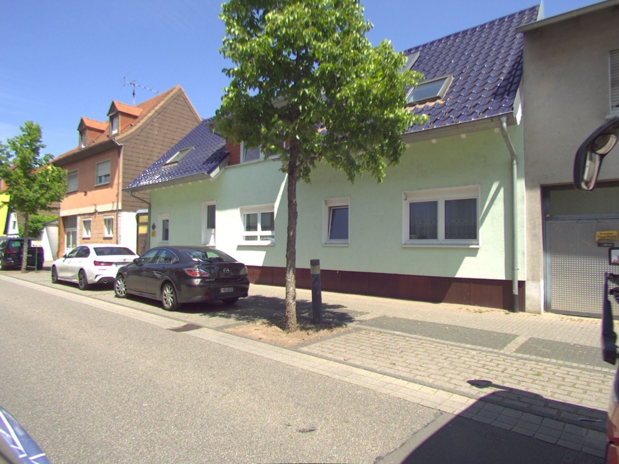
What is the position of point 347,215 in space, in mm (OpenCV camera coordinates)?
(1163, -498, 11826)

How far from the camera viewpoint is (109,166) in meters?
22.5

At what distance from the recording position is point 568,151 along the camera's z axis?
314 inches

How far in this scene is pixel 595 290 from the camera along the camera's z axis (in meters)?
7.86

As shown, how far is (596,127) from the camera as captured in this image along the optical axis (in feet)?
25.1

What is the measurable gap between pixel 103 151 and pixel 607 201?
23533 mm

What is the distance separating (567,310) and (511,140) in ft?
12.3

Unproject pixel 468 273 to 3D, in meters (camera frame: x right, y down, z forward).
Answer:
(3.77, 0.97, 9.12)

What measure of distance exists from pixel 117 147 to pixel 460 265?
19603 millimetres

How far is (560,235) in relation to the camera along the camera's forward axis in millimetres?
8325

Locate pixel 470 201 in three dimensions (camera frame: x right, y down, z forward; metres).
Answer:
(3.98, -0.73, 9.53)

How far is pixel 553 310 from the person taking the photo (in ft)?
27.2

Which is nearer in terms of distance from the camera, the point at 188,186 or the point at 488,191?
the point at 488,191

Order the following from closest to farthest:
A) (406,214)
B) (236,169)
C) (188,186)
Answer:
(406,214), (236,169), (188,186)

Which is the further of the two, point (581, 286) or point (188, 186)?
point (188, 186)

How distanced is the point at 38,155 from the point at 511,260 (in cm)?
2238

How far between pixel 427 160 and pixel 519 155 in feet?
6.98

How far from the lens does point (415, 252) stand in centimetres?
1001

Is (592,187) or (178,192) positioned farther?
(178,192)

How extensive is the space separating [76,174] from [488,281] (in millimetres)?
26392

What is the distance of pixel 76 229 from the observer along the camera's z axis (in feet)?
83.5

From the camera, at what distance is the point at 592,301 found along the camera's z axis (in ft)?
26.0

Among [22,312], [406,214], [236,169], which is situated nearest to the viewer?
[22,312]
